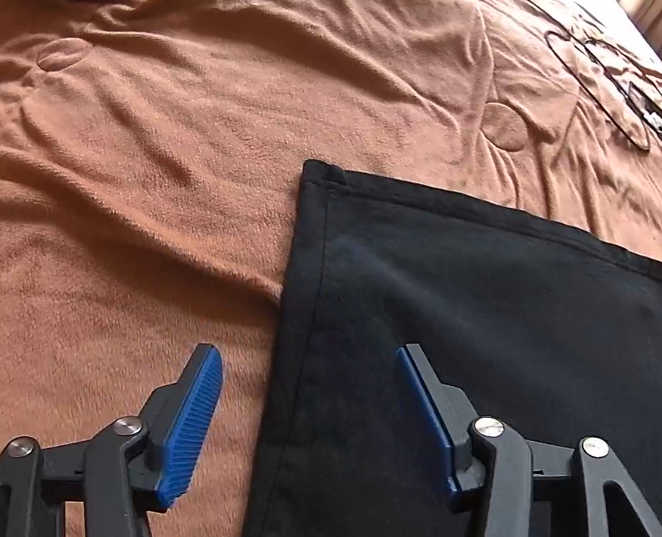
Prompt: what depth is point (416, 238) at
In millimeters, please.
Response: Roughly 221 millimeters from the viewpoint.

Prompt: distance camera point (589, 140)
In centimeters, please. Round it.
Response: Roughly 32 centimeters.

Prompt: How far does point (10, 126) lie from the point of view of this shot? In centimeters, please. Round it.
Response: I'd say 19 centimeters.

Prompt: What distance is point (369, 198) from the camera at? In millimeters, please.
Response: 230 millimeters from the camera.

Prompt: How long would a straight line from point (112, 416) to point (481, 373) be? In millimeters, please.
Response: Close to 187 millimeters.

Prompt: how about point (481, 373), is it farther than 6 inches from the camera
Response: Yes

